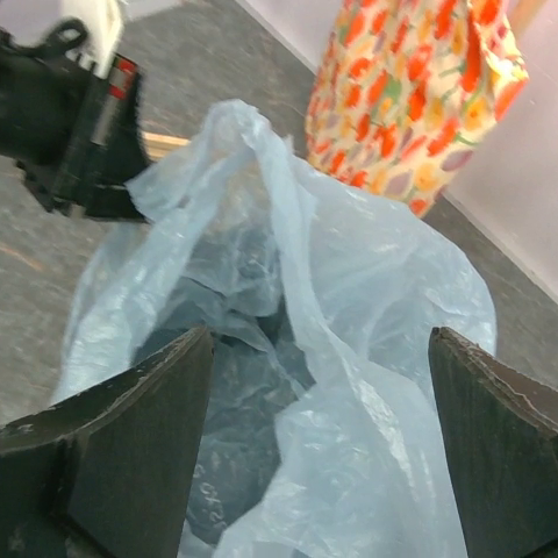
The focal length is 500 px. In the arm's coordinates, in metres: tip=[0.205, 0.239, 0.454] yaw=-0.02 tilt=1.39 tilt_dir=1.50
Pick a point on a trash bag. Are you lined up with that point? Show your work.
Trash bag: at (236, 258)
Going straight down, the gripper lands at: (203, 491)
Gap right in the picture ≈ -0.012 m (as if seen from straight overhead; perspective puts the point's pixel right of the landing spot)
Gap up in the picture ≈ 0.121 m
Picture right, in the arm's axes = (cos(yaw), sin(yaw)) = (cos(-0.02), sin(-0.02)) = (1.000, -0.020)
Picture up, in the arm's axes = (-sin(yaw), cos(yaw)) = (0.020, 1.000)
Move = gap right * picture right + gap up * picture up = -0.012 * (1.000, -0.020) + 0.121 * (0.020, 1.000) = (-0.010, 0.121) m
New position = tip + move = (0.205, 0.239) + (-0.010, 0.121) = (0.195, 0.360) m
Distance to move = sqrt((-0.010)^2 + 0.121^2) = 0.121 m
Lined up (within 0.02 m)? 0.121 >= 0.02, so no
